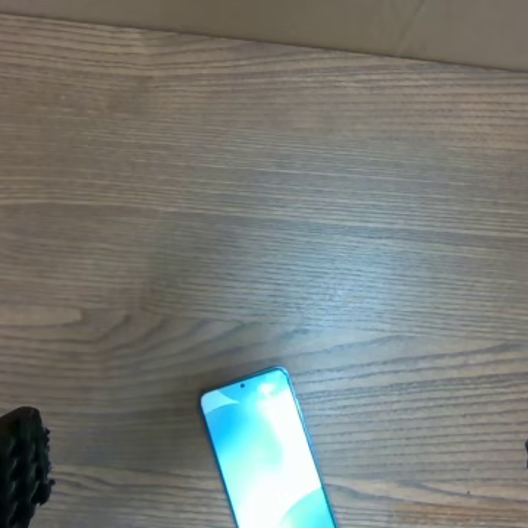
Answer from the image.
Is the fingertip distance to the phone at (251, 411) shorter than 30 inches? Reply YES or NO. YES
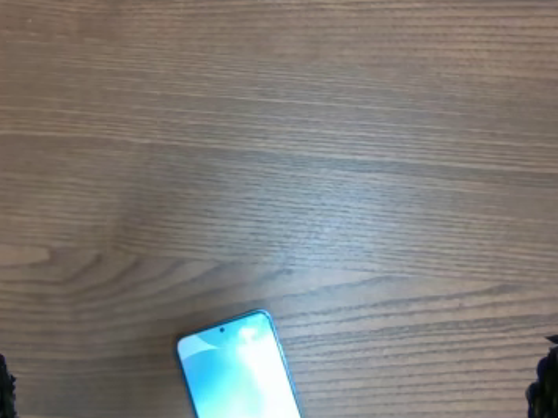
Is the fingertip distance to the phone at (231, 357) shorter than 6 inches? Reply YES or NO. NO
